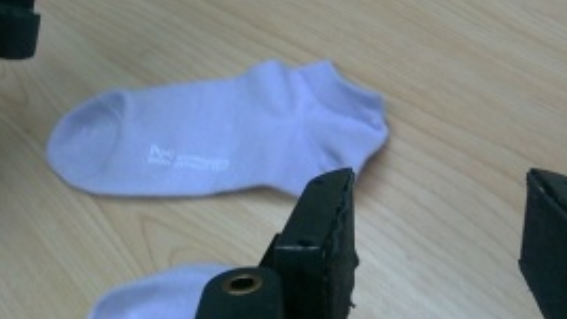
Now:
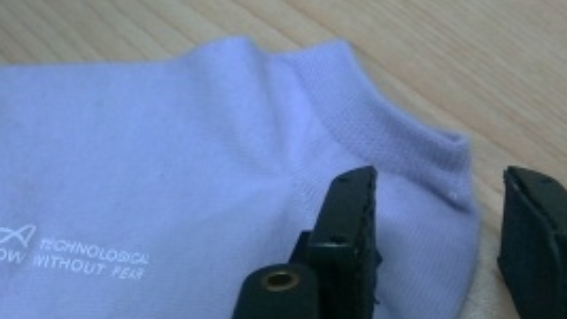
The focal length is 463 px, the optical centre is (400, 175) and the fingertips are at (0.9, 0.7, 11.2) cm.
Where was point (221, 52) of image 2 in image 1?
[264, 67]
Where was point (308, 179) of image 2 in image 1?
[307, 119]
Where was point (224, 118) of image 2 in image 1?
[264, 95]
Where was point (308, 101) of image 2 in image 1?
[309, 87]
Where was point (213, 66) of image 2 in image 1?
[260, 74]
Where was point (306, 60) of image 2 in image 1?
[309, 70]
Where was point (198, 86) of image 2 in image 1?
[251, 84]
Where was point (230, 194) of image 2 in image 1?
[267, 128]
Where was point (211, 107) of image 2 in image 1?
[258, 92]
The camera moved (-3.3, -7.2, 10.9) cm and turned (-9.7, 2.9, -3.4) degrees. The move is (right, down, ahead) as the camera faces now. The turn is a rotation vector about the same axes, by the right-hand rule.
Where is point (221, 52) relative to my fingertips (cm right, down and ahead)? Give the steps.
Match in image 1: (264, 67)
Lens distortion: small
Corrected for the turn = (264, 67) rotated by (9.7, -2.9, 3.4) degrees = (239, -32)
Shift in y = -32 - 52 = -84 px
Pixels from centre = -32 - 175 = -207 px
Depth = (focal length · move down - pixels from centre · move ahead) / shift = (463 · (-7.2) - (-207) · 10.9) / (-84) = (-3333.6 - (-2256.3)) / (-84) = -1077.3 / (-84) = 12.8 cm
Right of the camera = (x - centre x) · depth / focal length = (221 - 400) · 12.8 / 463 = -4.9 cm
Down from the camera = (y - centre y) · depth / focal length = (52 - 175) · 12.8 / 463 = -3.4 cm
From the fingertips = (right, down, depth) - fingertips = (-4.9, -3.4, 12.8) - (0.9, 0.7, 11.2) = (-5.8, -4.1, 1.6) cm
Would closing now pinch that exact spot? no
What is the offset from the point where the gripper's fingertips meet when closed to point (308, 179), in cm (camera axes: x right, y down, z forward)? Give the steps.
Match in image 1: (307, 119)
Lens distortion: small
Corrected for the turn = (307, 119) rotated by (9.7, -2.9, 3.4) degrees = (284, 29)
Shift in y = 29 - 179 = -150 px
Pixels from centre = 29 - 175 = -146 px
Depth = (focal length · move down - pixels from centre · move ahead) / shift = (463 · (-7.2) - (-146) · 10.9) / (-150) = (-3333.6 - (-1591.4)) / (-150) = -1742.2 / (-150) = 11.6 cm
Right of the camera = (x - centre x) · depth / focal length = (308 - 400) · 11.6 / 463 = -2.3 cm
Down from the camera = (y - centre y) · depth / focal length = (179 - 175) · 11.6 / 463 = 0.1 cm
From the fingertips = (right, down, depth) - fingertips = (-2.3, 0.1, 11.6) - (0.9, 0.7, 11.2) = (-3.2, -0.6, 0.4) cm
Would closing now pinch that exact spot? maybe
